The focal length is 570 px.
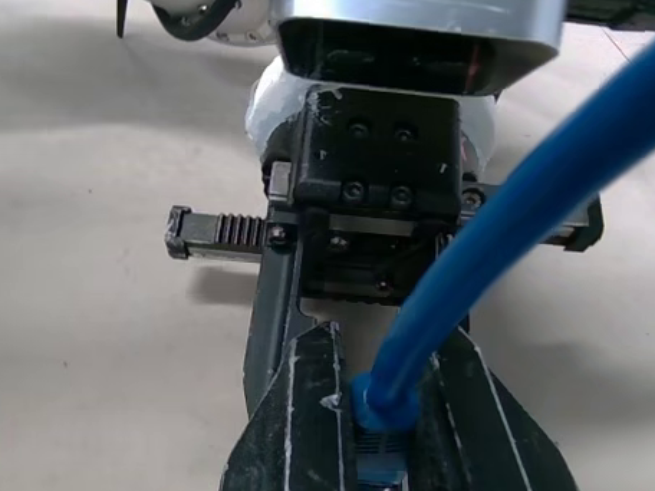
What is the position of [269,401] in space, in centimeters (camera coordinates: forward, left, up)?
(7.2, 0.7, -2.0)

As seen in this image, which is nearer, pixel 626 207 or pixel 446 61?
pixel 446 61

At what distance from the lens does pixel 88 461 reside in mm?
123

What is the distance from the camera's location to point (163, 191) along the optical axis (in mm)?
183

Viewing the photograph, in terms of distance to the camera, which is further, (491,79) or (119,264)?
(119,264)

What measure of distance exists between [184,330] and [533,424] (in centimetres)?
10.3

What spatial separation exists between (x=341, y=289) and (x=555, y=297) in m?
0.074

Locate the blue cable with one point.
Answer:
(555, 174)

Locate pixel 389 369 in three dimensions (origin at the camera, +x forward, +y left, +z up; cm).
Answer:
(6.7, -0.7, -1.5)

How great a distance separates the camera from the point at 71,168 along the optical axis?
186mm

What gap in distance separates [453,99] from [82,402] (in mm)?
109

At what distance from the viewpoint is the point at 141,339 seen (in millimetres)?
146

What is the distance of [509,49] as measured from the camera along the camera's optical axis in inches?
3.22

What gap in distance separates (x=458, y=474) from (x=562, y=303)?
0.124m

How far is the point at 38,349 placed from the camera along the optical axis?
14.0 cm

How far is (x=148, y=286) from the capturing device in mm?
157

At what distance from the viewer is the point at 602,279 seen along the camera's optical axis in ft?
0.590

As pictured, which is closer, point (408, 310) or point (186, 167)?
point (408, 310)
